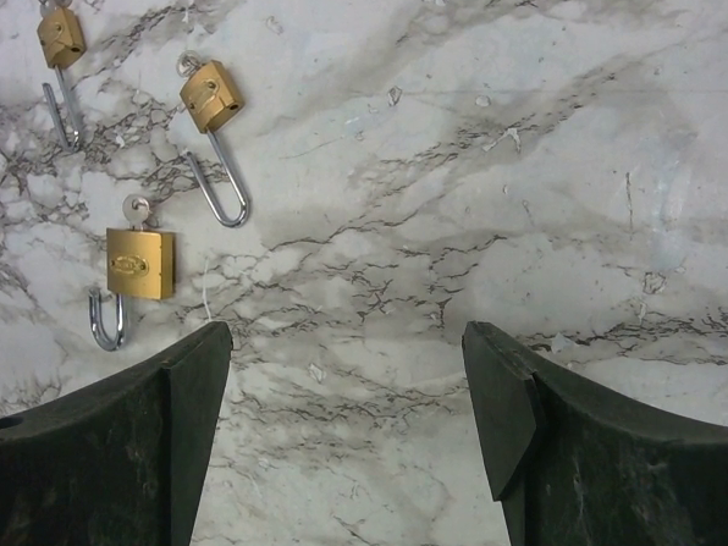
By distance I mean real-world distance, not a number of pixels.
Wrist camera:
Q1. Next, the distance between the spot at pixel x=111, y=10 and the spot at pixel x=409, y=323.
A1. About 26.4 centimeters apart.

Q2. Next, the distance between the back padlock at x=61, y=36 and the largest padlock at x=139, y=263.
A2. About 15.4 centimeters apart.

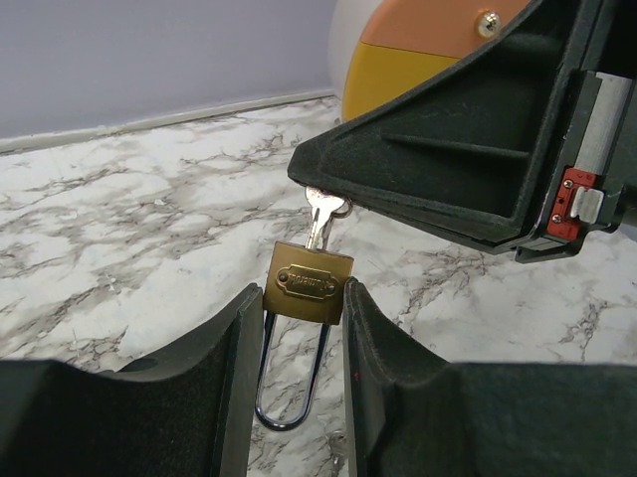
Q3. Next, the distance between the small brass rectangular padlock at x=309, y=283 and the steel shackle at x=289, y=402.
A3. About 19.0 centimeters apart.

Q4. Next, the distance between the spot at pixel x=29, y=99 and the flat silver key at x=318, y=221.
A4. About 48.6 centimeters apart.

